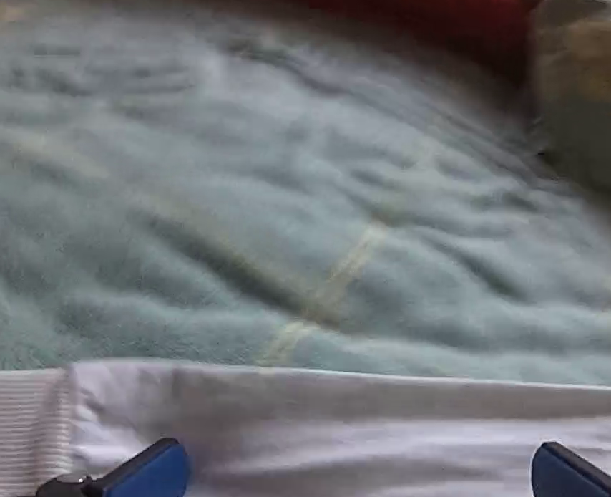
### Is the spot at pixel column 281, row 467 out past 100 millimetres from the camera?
yes

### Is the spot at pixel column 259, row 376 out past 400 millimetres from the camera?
no

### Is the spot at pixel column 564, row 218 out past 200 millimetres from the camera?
yes

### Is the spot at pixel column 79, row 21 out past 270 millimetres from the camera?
yes

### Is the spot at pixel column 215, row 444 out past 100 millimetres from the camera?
yes

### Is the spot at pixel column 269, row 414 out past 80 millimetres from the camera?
yes

